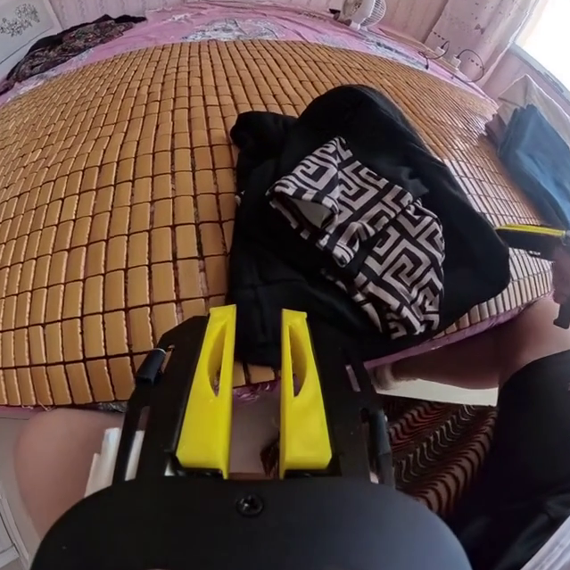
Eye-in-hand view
[request] At what distance from the camera does the spot at pixel (57, 191) appear? Report lengths in meters.
[reply] 0.229 m
[request] At what distance from the camera does the spot at pixel (230, 129) appear? Report lengths in meters.
[reply] 0.291 m
[request] At what distance from the camera does the spot at pixel (96, 180) appear? Report lengths in meters.
[reply] 0.244 m
[request] At what distance from the camera does the spot at pixel (78, 324) appear? Report lengths in meters.
[reply] 0.181 m
